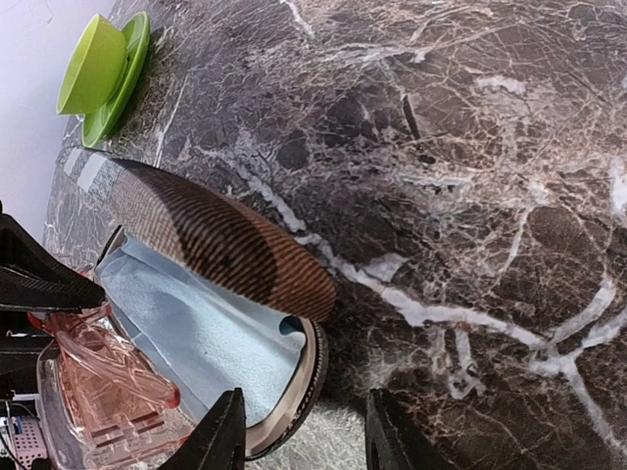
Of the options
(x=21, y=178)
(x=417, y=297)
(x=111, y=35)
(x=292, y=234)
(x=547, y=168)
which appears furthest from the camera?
(x=21, y=178)

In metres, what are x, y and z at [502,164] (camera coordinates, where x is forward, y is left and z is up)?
(0.082, -0.056, 0.020)

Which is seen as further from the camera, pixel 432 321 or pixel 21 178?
pixel 21 178

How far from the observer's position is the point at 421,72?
0.326 feet

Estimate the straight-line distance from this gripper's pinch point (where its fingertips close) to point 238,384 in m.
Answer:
0.027

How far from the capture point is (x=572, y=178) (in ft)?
0.226

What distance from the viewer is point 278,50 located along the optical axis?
14.5 cm

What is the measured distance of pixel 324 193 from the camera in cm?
11.9

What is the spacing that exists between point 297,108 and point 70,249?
14.05 inches

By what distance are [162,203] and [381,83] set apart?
8.6 centimetres

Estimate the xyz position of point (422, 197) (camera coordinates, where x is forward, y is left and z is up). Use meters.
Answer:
(0.096, -0.036, 0.012)

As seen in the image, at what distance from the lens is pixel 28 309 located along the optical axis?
0.096 meters

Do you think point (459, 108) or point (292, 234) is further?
point (292, 234)

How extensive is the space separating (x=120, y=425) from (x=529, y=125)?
13.9 cm

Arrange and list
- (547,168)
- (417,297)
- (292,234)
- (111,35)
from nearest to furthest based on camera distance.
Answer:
(547,168), (417,297), (292,234), (111,35)

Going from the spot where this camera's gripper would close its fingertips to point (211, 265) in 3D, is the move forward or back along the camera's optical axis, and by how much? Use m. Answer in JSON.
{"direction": "back", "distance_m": 0.032}

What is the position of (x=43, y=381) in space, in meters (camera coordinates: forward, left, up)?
(0.081, 0.087, -0.048)

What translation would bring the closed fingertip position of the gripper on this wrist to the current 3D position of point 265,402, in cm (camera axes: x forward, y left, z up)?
(0.5, 1.3, -0.2)

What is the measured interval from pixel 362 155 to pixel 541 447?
108mm

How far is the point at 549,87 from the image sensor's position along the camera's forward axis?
0.073m

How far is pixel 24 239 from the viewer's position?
0.390 ft

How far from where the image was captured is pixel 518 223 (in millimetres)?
78

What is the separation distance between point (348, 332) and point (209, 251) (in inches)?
2.45

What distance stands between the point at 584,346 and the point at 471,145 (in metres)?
0.065

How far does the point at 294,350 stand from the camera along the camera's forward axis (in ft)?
0.339

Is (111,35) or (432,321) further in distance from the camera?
(111,35)

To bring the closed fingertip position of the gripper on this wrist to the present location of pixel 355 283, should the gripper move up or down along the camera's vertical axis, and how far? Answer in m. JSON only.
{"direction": "up", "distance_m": 0.037}
